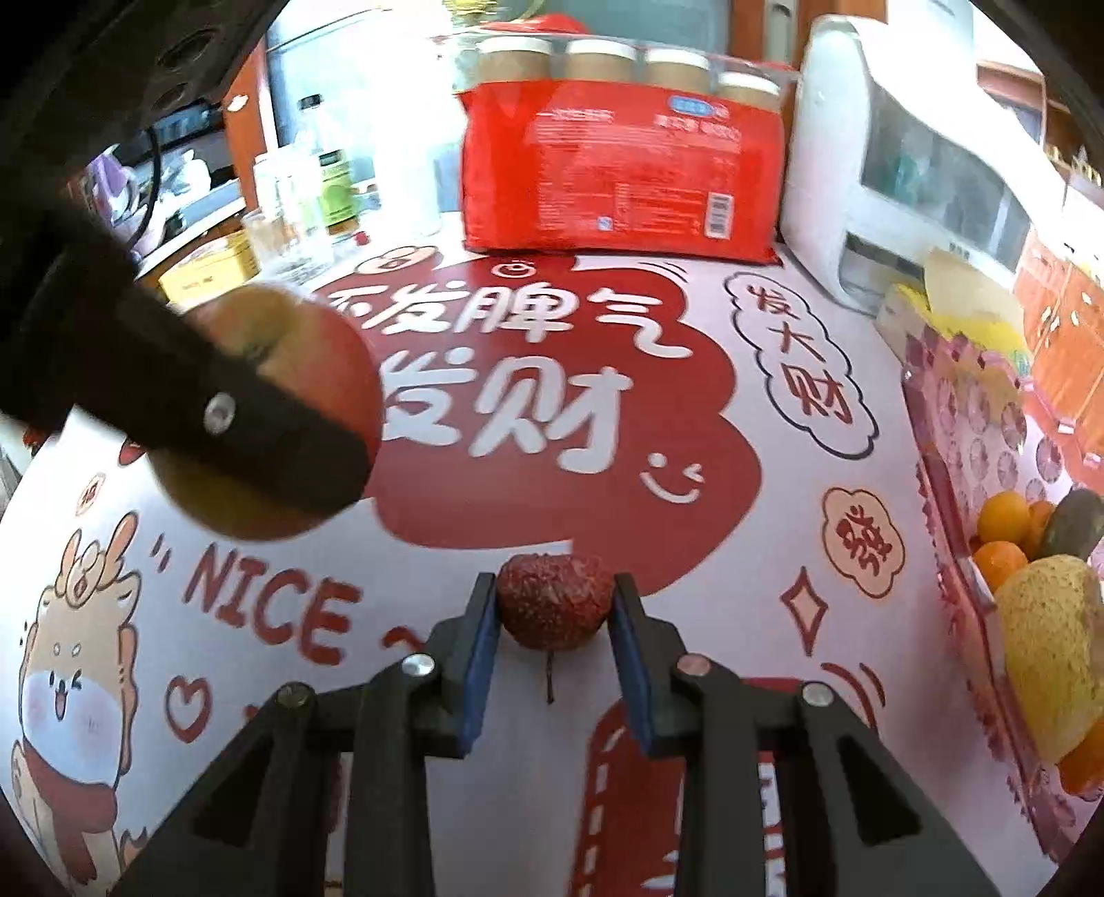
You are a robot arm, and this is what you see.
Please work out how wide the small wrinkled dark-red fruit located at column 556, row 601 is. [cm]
Around 2.9 centimeters
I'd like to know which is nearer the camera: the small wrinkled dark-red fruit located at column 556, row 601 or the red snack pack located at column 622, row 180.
The small wrinkled dark-red fruit
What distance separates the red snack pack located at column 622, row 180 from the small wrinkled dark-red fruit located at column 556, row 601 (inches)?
Around 12.5 inches
